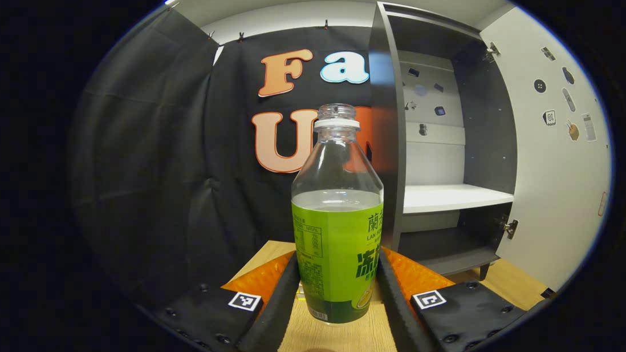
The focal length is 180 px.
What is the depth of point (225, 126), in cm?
72.5
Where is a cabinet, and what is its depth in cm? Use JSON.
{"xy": [447, 150], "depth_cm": 56.3}
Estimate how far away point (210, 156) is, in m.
0.689
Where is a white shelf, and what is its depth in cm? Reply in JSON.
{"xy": [455, 197], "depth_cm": 35.0}
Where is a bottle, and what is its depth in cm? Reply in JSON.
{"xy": [337, 213], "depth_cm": 9.4}
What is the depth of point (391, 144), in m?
0.349
